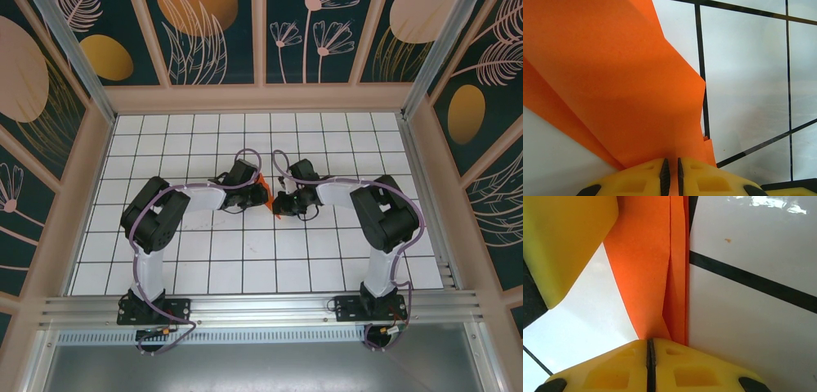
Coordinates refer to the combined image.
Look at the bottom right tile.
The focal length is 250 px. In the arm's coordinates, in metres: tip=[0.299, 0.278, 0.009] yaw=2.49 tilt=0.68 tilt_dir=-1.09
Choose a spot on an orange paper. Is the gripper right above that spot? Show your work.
Orange paper: pixel (640, 198)
Where the gripper would land: (655, 349)
Offset right in the picture ≈ -0.002 m
Offset up in the picture ≈ 0.055 m
Picture right, in the arm's axes = (cos(yaw), sin(yaw)) = (cos(2.49), sin(2.49)) = (-0.795, 0.606)
Picture up, in the arm's axes = (-sin(yaw), cos(yaw)) = (-0.606, -0.795)
Move = offset right × picture right + offset up × picture up = -0.002 × (-0.795, 0.606) + 0.055 × (-0.606, -0.795) = (-0.032, -0.045) m
Target = tip + move = (0.299, 0.278) + (-0.032, -0.045) = (0.267, 0.233) m
Length of the move = √((-0.032)² + (-0.045)²) = 0.055 m
Lined up (within 0.02 m)? 0.055 ≥ 0.02, so no
